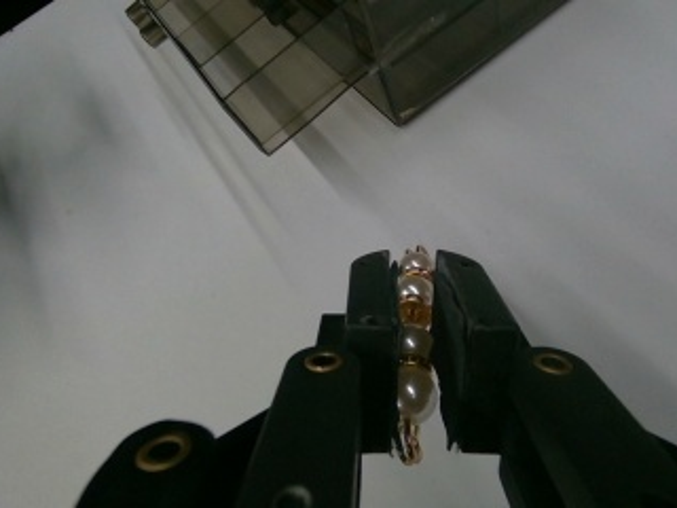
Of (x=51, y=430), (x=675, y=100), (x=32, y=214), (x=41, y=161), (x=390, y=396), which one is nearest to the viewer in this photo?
(x=390, y=396)

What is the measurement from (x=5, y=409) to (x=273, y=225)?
155mm

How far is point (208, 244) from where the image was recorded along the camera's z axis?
0.744 feet

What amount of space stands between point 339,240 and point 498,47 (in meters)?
0.119

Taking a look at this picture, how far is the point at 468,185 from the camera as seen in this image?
0.623 feet

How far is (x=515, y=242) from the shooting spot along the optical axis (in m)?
0.171

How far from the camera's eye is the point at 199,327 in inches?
8.16

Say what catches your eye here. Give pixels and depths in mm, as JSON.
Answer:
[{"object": "pearl hair clip", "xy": [415, 341], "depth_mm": 88}]

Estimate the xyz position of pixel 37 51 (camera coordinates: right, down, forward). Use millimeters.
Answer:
(-236, -158, 372)

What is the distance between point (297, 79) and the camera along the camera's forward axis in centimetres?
17.4

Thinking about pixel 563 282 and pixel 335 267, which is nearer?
pixel 563 282

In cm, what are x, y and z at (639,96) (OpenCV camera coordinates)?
(12.4, -6.5, 18.0)

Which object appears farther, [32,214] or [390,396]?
[32,214]

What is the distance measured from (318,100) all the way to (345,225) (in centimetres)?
5.3

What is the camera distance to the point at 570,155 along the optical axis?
179 millimetres

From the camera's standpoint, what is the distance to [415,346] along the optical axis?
0.288 feet

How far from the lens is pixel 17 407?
225 mm

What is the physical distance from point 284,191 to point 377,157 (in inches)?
1.88
